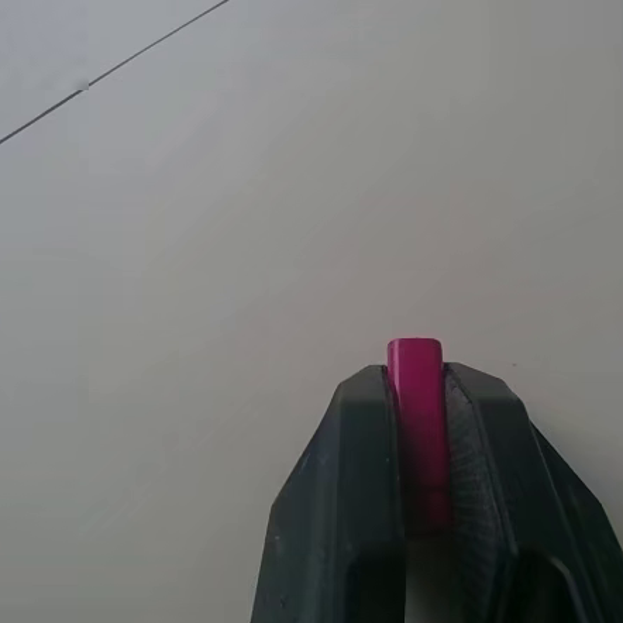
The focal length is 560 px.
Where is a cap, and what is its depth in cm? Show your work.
Location: (419, 410)
Opposite edges: (413, 339), (427, 530)
Span in the image = sqrt((427 - 413)^2 + (530 - 339)^2) = 192 px
Physical span ≈ 3.0 cm
Depth = focal length * physical span / span in the image = 560 * 3.0 / 192 = 8.8 cm
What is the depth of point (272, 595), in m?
0.060
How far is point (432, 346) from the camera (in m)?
0.092
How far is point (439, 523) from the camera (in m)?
0.081
